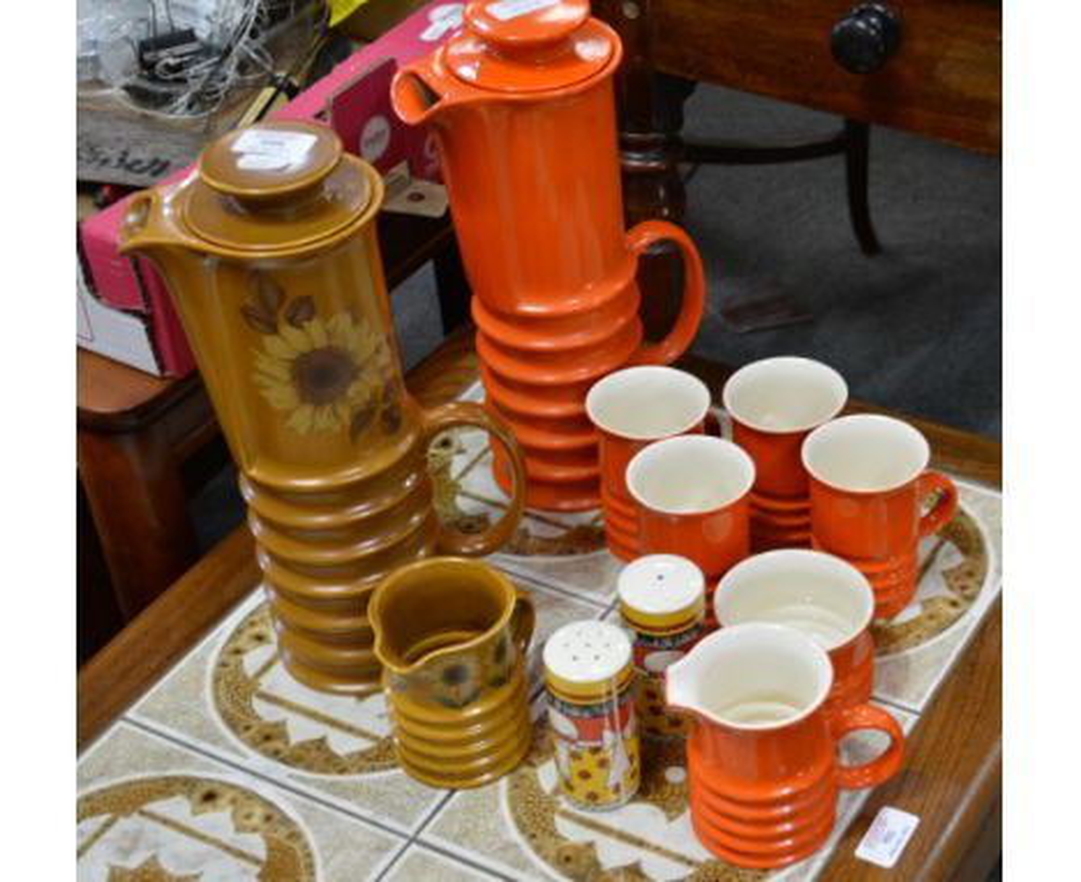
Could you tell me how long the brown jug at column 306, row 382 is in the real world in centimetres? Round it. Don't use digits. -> Twenty-nine centimetres.
